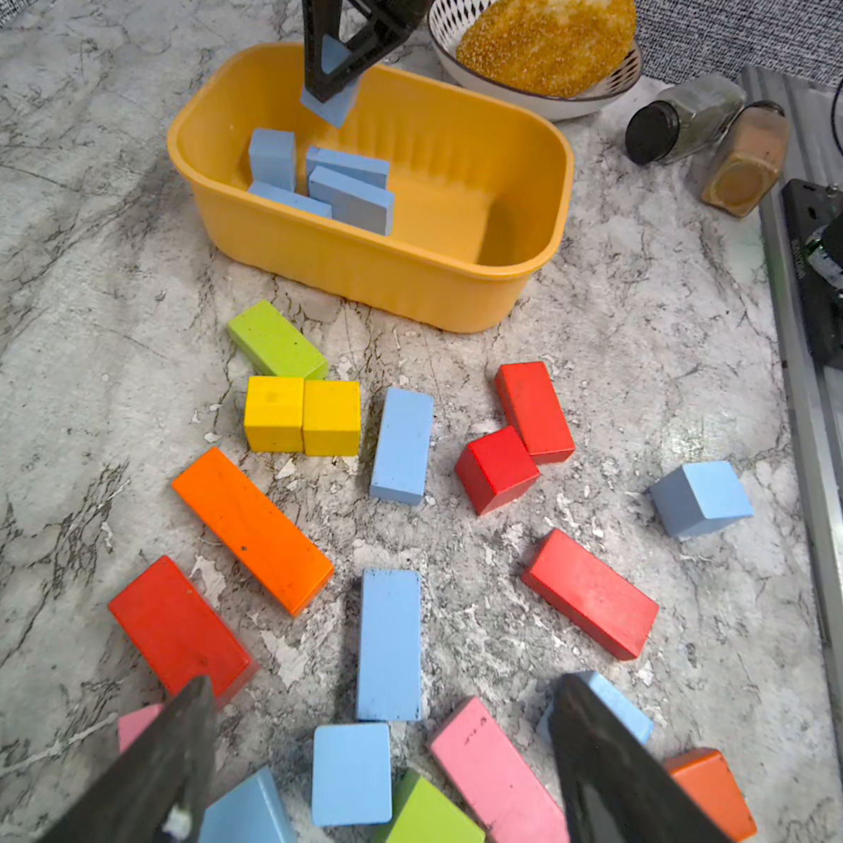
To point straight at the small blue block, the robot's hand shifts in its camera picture down.
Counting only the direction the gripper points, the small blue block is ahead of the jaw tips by 39 millimeters.
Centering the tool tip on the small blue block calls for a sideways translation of 10 millimeters left.
